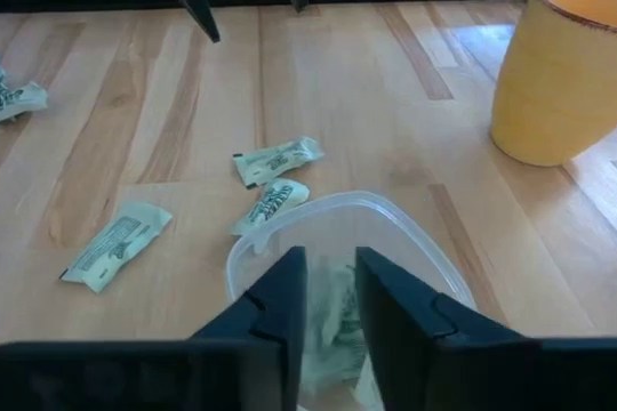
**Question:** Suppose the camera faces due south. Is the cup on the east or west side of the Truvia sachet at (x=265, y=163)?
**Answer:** west

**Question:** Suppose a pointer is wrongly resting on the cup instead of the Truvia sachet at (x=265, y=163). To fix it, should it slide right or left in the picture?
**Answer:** left

